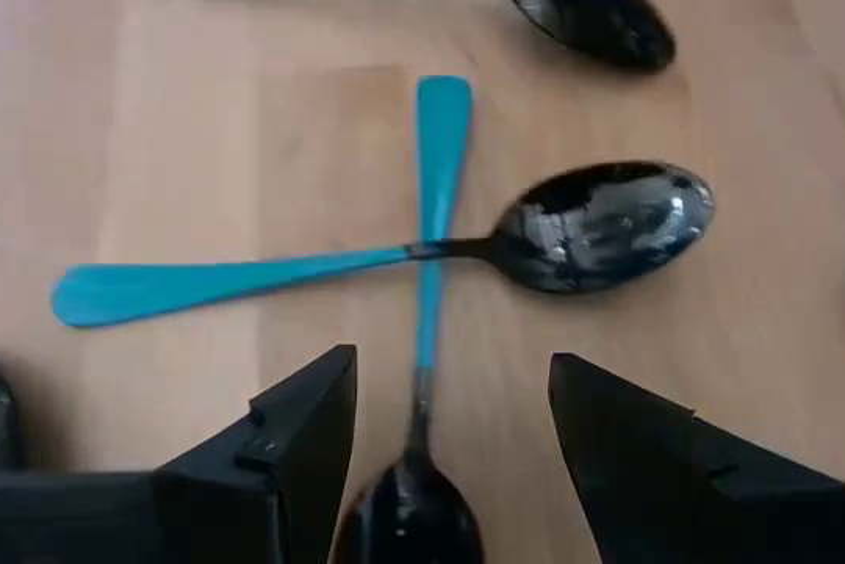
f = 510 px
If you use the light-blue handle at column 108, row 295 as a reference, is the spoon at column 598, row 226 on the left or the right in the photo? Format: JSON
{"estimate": "right"}
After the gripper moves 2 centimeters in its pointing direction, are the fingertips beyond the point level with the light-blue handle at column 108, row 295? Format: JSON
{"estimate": false}
